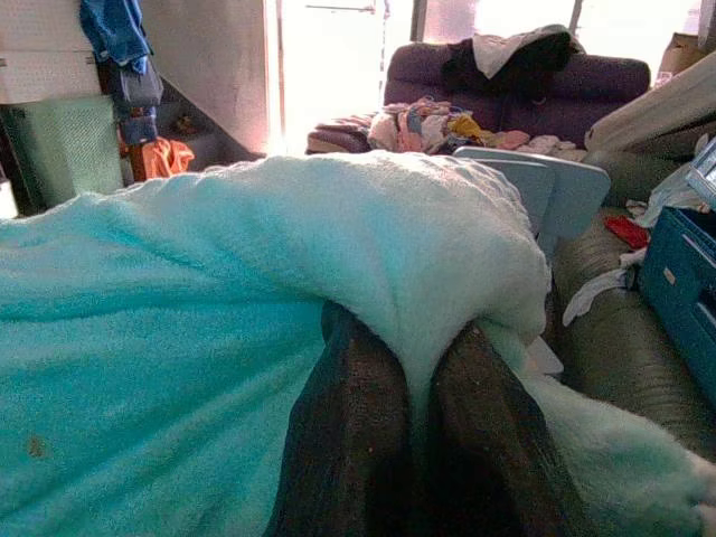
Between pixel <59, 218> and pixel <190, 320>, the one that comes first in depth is pixel <190, 320>.
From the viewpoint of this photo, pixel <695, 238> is 77.5 cm away.
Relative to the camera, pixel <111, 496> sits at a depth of 8.4 cm.
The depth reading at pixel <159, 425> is 9.1 cm.
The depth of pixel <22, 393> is 8.8 cm.
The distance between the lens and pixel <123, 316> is 9.8 cm.
